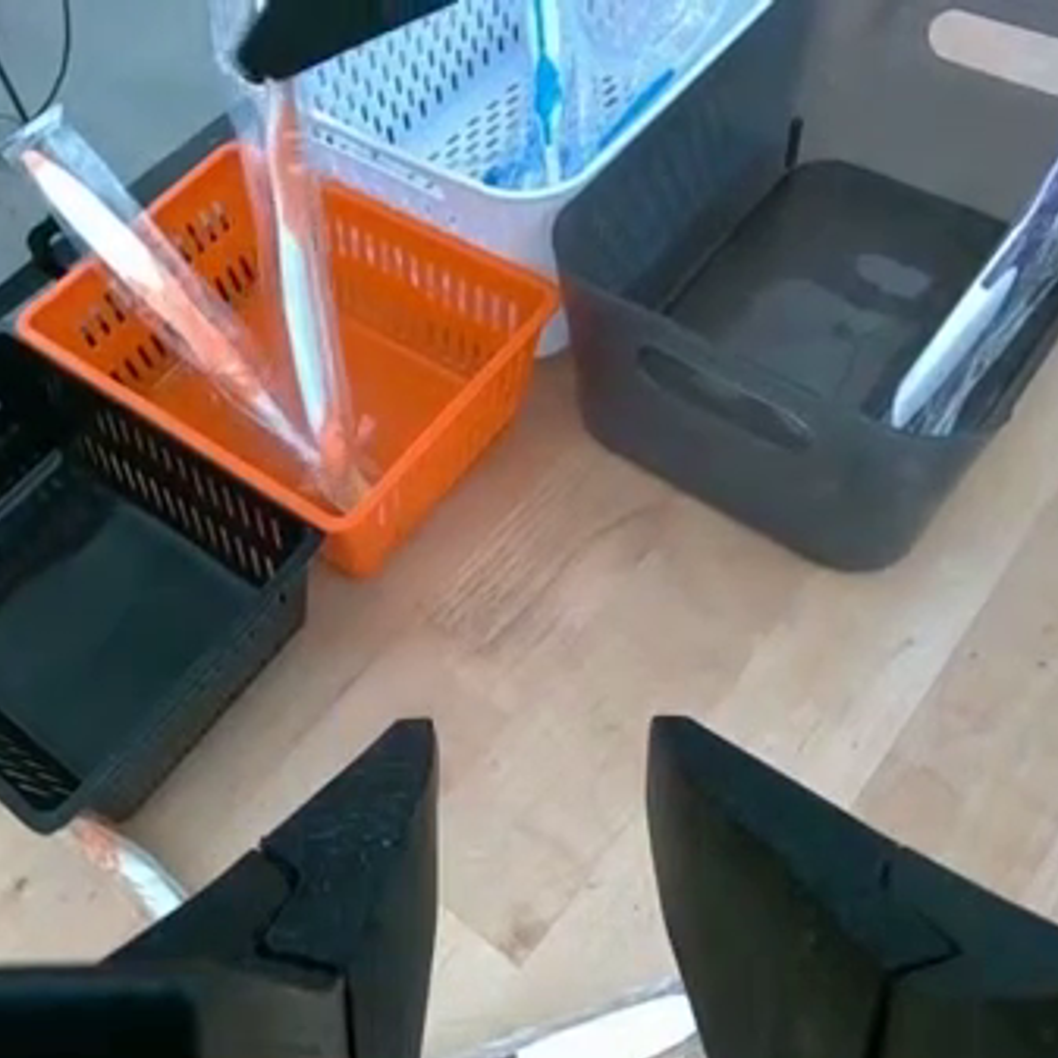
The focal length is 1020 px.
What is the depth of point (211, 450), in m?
0.302
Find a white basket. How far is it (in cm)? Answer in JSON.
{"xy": [422, 98], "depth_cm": 43.4}
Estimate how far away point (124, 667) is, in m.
0.334
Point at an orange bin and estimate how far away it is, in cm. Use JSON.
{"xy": [444, 312], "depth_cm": 35.8}
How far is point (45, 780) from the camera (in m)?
0.294
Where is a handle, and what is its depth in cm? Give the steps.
Position in the image: (673, 375)
Endpoints: (638, 357), (812, 444)
Apparent size = √((812 − 638)² + (444 − 357)²) = 195 px
Real size ≈ 5.6 cm
Depth = focal length × real size ÷ apparent size = 1020 × 5.6 ÷ 195 = 29.3 cm
